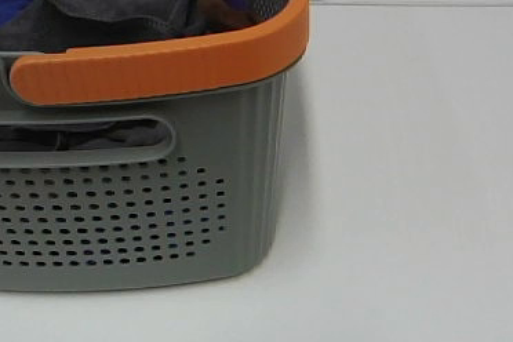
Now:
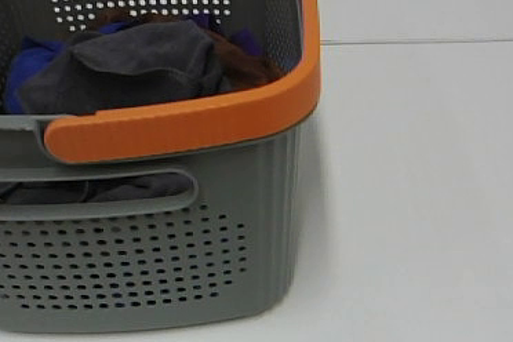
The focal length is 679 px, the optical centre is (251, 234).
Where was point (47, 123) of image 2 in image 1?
[13, 60]
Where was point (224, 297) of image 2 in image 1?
[201, 257]
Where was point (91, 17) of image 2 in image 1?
out of view
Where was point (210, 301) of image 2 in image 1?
[186, 261]
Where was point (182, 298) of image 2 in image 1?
[157, 257]
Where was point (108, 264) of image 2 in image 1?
[79, 218]
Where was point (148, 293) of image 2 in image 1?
[121, 250]
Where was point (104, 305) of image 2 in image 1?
[74, 262]
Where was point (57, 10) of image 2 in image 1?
out of view
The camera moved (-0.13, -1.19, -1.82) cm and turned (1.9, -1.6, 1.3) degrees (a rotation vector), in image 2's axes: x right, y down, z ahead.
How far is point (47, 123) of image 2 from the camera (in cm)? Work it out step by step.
In image 1: (13, 60)
Lens distortion: small
Without the rotation = (13, 60) rotated by (-1.9, 1.6, -1.3) degrees = (32, 90)
Disparity in y = 90 - 123 = -33 px
Pixels from centre = 90 - 234 = -144 px
Depth = (focal length * move down - pixels from centre * move ahead) / disparity = (679 * (-1.19) - (-144) * (-1.82)) / (-33) = (-808.01 - 262.08) / (-33) = -1070.09 / (-33) = 32.4 cm
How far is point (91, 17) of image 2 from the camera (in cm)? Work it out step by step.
In image 1: out of view, so can't triangulate
Depth by eye ≈ 66.8 cm
